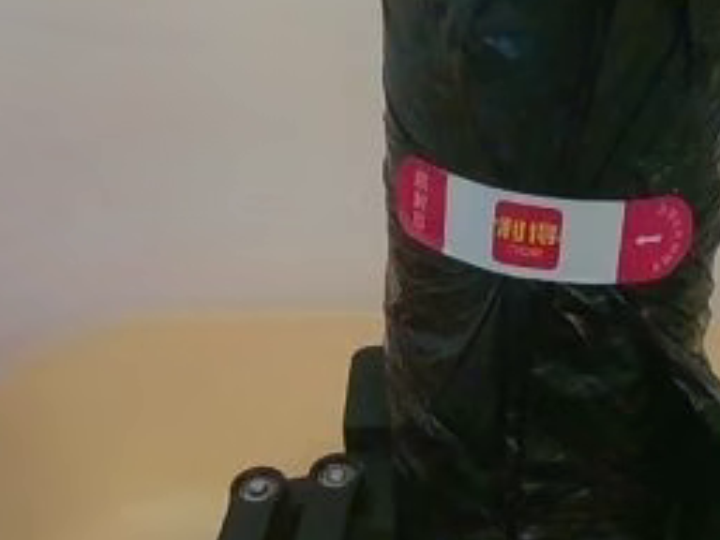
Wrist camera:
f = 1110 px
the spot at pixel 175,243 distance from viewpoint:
0.438 m
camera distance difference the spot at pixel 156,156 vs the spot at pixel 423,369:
0.279 m
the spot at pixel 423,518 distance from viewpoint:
0.150 m
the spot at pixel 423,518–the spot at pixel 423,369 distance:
0.022 m
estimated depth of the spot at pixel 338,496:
0.149 m
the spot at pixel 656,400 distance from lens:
0.137 m
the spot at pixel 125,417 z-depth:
0.384 m
